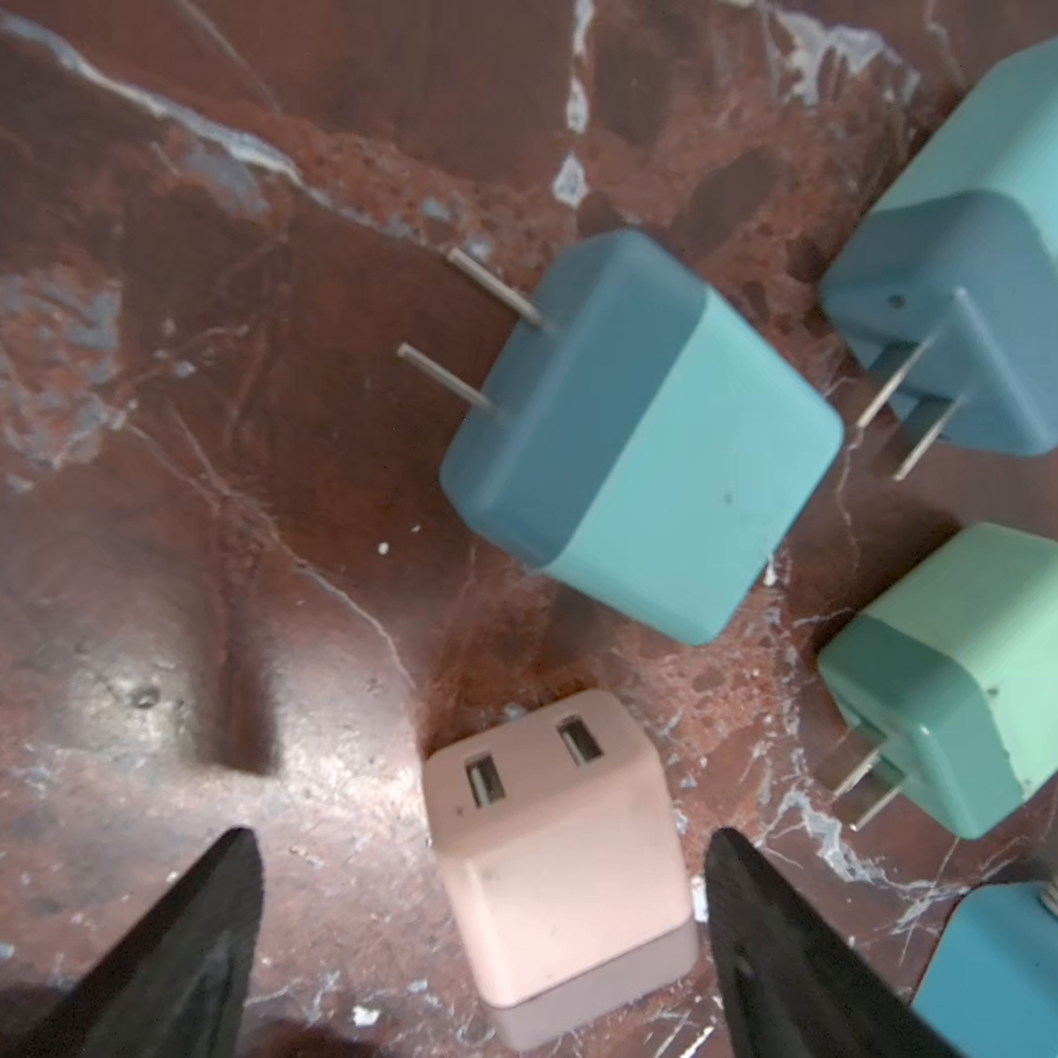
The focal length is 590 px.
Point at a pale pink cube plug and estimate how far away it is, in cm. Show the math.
Pixel: (553, 863)
Edges: (449, 905), (676, 830)
Size in the image = √((676 - 449)² + (905 - 830)²) = 239 px
Real size ≈ 4.0 cm
Depth = focal length · real size / size in the image = 590 · 4.0 / 239 = 9.9 cm
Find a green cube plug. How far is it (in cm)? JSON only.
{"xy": [979, 676], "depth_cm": 10.6}
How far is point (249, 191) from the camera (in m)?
0.083
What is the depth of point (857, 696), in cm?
12.0
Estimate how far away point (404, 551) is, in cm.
10.3
